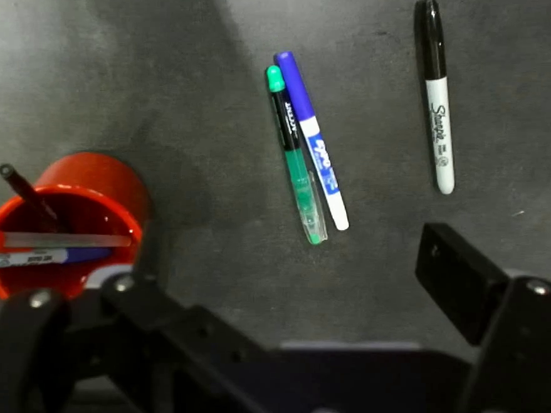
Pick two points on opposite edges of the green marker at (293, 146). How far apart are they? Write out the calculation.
True size ≈ 13.2 cm
Opposite edges: (273, 65), (318, 243)
Apparent size = √((318 - 273)² + (243 - 65)²) = 184 px
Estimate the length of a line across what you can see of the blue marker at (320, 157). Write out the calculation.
True size ≈ 13.6 cm
Opposite edges: (282, 52), (346, 228)
Apparent size = √((346 - 282)² + (228 - 52)²) = 187 px
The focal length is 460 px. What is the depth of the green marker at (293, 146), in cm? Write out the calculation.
Distance = focal length · true size / apparent size = 460 · 13.2 / 184 = 33.0 cm
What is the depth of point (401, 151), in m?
0.326
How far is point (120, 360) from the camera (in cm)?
11.5
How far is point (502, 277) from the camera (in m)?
0.126
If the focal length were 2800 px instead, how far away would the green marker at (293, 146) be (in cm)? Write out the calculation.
Distance = focal length · true size / apparent size = 2800 · 13.2 / 184 = 200.9 cm
